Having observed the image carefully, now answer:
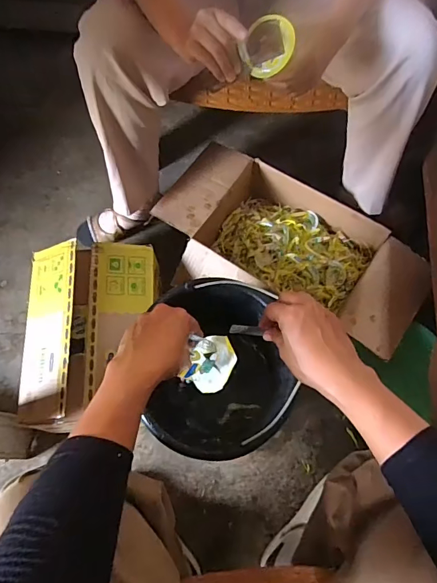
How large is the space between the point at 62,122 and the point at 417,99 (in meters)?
0.84

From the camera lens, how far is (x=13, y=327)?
908 millimetres

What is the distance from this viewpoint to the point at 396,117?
0.66m

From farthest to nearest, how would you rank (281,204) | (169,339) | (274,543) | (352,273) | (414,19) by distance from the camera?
1. (281,204)
2. (352,273)
3. (274,543)
4. (414,19)
5. (169,339)

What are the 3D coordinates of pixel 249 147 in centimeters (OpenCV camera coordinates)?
(8.6, -39.7, 113.6)

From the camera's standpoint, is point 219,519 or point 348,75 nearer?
point 348,75

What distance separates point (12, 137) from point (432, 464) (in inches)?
44.38

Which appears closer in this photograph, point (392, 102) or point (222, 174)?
point (392, 102)

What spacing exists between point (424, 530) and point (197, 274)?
58.1 centimetres

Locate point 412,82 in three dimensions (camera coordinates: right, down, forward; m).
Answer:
(0.286, -0.308, 0.607)

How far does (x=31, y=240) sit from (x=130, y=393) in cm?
74.1

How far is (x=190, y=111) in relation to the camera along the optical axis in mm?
1077

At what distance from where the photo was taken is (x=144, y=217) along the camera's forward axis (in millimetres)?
921

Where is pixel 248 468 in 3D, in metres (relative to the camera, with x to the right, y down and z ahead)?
(0.058, 0.340, 0.791)

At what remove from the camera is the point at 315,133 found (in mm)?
1081

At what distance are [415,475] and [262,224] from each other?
62.7 centimetres

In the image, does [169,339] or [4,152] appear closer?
[169,339]

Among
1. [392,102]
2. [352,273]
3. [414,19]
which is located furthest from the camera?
[352,273]

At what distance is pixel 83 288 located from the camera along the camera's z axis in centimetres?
79.3

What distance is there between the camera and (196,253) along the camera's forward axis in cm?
82.7

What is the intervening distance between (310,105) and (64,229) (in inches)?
24.32

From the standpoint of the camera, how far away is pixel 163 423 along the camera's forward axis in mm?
741

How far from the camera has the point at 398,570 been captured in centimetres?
38.0
